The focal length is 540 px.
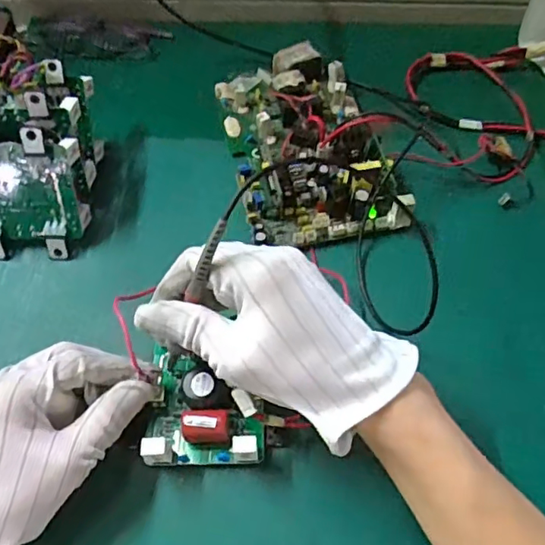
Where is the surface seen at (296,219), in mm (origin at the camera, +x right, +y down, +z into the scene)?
(19, -41, 419)

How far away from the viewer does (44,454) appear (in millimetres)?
278

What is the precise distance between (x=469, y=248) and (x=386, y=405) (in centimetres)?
21.4

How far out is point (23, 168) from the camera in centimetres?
37.9

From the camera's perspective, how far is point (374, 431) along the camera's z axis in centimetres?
25.7

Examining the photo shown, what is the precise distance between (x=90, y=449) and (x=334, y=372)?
0.461 ft

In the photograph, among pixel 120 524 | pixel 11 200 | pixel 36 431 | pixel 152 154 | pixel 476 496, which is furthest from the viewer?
pixel 152 154

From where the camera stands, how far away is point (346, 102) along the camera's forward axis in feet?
1.59

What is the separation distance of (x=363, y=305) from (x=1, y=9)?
0.49 meters

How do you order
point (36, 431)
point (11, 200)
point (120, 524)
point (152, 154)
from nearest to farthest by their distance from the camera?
point (36, 431), point (120, 524), point (11, 200), point (152, 154)

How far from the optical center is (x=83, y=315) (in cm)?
38.6

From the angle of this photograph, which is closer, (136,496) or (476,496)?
(476,496)

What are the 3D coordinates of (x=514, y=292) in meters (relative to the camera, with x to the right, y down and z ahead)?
(0.182, 0.015, 0.405)

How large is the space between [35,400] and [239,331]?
0.12m

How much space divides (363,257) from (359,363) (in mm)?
163

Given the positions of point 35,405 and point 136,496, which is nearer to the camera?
point 35,405

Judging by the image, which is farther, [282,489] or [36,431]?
[282,489]

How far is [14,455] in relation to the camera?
27.4 cm

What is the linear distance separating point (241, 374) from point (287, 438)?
98mm

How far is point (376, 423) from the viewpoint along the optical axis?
10.08 inches

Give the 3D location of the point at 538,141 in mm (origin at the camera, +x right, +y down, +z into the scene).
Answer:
(234, -115, 473)

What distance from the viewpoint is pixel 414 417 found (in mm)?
254

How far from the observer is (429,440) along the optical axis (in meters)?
0.25
